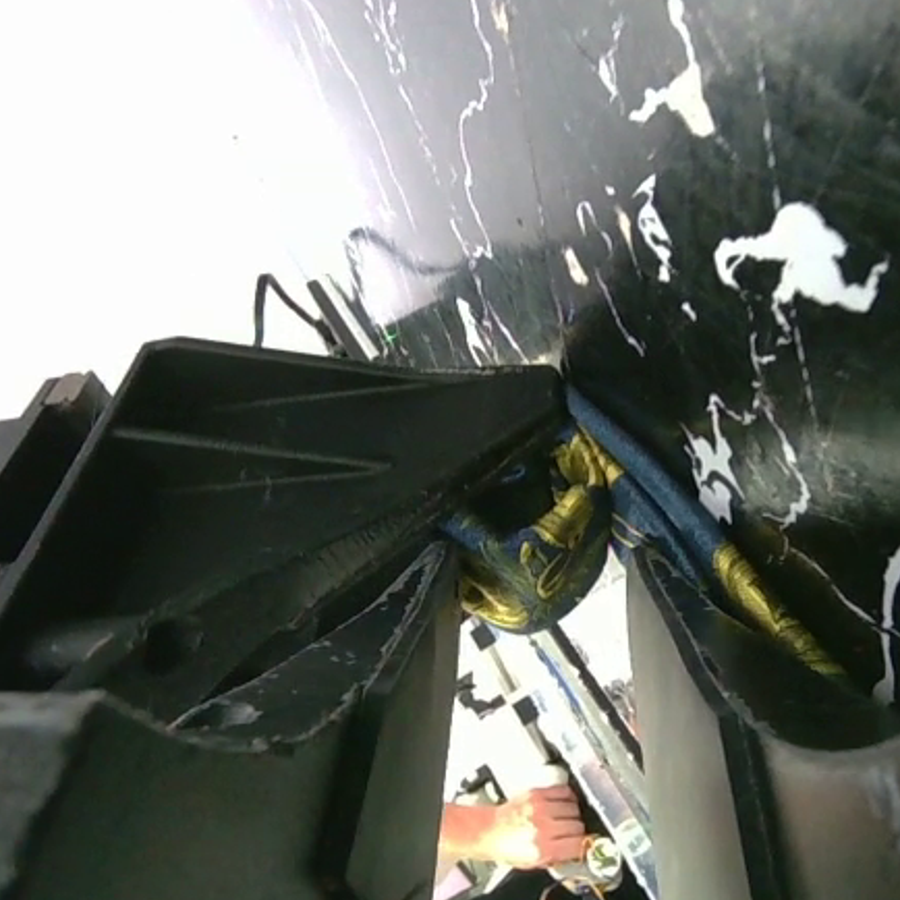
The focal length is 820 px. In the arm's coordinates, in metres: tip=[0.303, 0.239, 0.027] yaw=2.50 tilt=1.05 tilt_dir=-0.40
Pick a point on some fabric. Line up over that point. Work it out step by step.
Fabric: pixel (529, 575)
Going straight down, the gripper lands at: (626, 510)
Gap right in the picture ≈ 0.002 m
Gap up in the picture ≈ 0.002 m
Picture right, in the arm's axes = (cos(yaw), sin(yaw)) = (cos(2.50), sin(2.50)) = (-0.801, 0.598)
Picture up, in the arm's axes = (-sin(yaw), cos(yaw)) = (-0.598, -0.801)
Move = gap right × picture right + gap up × picture up = 0.002 × (-0.801, 0.598) + 0.002 × (-0.598, -0.801) = (-0.003, 0.000) m
New position = tip + move = (0.303, 0.239) + (-0.003, 0.000) = (0.300, 0.239) m
Length of the move = √((-0.003)² + 0.000²) = 0.003 m
Lined up to begin with (within 0.02 m)? 0.003 < 0.02, so yes
